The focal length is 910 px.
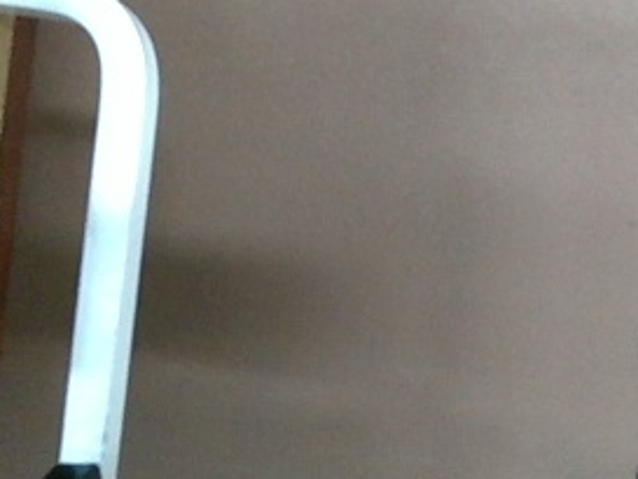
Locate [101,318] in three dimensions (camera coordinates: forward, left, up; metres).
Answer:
(0.159, 0.036, -0.013)

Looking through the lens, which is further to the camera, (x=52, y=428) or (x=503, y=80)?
(x=52, y=428)

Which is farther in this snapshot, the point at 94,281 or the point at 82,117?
the point at 82,117

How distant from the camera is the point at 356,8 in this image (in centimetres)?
29.8

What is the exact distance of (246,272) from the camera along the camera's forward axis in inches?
12.14

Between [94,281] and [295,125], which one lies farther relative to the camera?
[295,125]

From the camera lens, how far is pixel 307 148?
11.92 inches

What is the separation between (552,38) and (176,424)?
0.589 ft

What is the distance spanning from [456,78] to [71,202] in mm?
135

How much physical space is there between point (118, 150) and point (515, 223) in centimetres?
17.1

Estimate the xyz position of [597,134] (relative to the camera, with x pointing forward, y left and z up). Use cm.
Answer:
(29.1, -9.2, 3.5)

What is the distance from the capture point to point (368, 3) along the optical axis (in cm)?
29.7

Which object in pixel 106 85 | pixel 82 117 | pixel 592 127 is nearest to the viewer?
pixel 106 85

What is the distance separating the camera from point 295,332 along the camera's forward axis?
1.009 ft

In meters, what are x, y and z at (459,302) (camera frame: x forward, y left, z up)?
(0.300, -0.047, -0.021)

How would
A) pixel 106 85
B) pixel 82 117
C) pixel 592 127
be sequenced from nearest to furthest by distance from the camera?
pixel 106 85, pixel 592 127, pixel 82 117

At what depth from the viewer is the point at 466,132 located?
29.6cm

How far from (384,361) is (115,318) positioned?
159 millimetres

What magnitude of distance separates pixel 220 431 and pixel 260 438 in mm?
13

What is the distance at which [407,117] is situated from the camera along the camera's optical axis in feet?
0.978

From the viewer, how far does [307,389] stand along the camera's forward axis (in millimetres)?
308

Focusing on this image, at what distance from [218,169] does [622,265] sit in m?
0.138

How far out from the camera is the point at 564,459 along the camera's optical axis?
0.982 ft
